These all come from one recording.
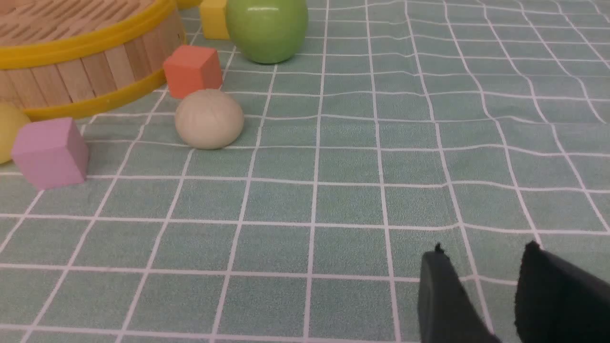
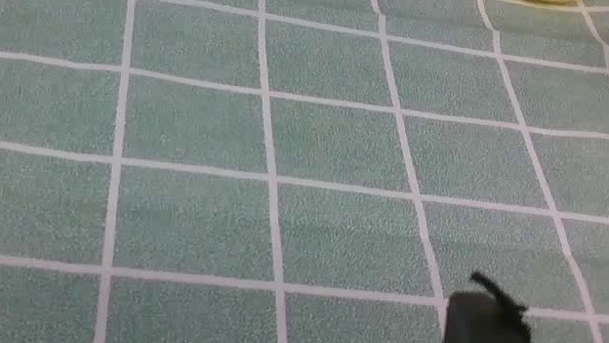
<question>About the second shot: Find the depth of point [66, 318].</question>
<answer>Looks like 220 millimeters.</answer>
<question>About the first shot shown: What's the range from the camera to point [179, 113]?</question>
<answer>Somewhere near 330 millimeters.</answer>
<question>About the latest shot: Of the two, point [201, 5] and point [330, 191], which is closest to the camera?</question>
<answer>Looks like point [330, 191].</answer>
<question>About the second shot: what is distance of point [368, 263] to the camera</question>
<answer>I'd estimate 263 millimeters.</answer>
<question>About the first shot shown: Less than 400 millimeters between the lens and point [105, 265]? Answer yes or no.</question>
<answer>yes</answer>
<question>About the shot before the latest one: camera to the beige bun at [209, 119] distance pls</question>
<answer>Roughly 321 millimeters.</answer>
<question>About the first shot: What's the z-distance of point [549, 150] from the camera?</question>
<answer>Roughly 337 millimeters from the viewpoint.</answer>
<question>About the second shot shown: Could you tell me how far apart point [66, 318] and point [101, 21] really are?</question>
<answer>It's about 120 millimeters.</answer>
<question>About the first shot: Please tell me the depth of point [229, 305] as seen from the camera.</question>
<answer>I'd say 243 millimeters.</answer>
